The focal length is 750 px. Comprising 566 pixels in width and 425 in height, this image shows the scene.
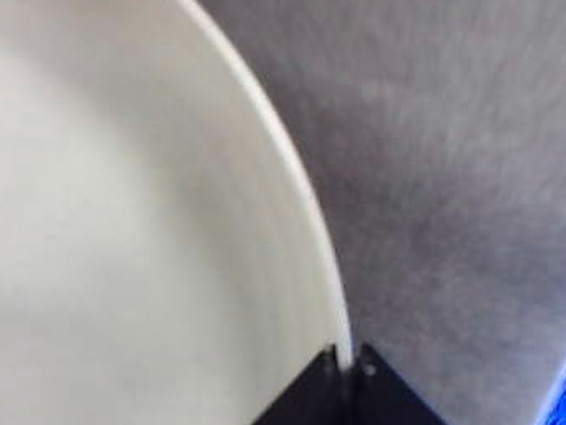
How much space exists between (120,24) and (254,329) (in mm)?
71

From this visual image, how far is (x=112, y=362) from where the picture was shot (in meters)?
0.181

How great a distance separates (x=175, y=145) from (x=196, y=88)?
1.6cm

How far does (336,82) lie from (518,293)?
0.073 meters

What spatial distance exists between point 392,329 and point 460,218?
34 mm

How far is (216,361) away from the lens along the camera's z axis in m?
0.175

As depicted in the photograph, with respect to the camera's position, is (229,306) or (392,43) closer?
(229,306)

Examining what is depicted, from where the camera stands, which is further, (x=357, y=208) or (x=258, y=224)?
(x=357, y=208)

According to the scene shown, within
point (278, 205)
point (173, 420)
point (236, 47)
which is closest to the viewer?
point (278, 205)

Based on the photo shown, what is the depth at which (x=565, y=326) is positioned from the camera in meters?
0.185

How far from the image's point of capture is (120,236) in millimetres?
177

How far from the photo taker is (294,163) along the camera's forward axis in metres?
0.142

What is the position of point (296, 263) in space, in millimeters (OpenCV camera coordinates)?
(3, 10, 154)

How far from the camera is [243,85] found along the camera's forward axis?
0.146 m

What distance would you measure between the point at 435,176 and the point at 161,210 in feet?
0.230

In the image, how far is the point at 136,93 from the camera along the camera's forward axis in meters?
0.166

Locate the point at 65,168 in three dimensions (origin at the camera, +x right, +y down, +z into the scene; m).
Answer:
(-0.049, -0.010, 0.177)

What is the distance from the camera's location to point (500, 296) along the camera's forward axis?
190 mm

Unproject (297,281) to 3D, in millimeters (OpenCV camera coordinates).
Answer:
(3, 14, 155)

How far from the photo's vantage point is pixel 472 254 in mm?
191

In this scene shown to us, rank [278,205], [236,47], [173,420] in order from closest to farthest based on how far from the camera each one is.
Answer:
[278,205], [173,420], [236,47]

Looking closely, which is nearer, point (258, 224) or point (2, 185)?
point (258, 224)

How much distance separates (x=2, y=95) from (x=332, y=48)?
0.266 ft
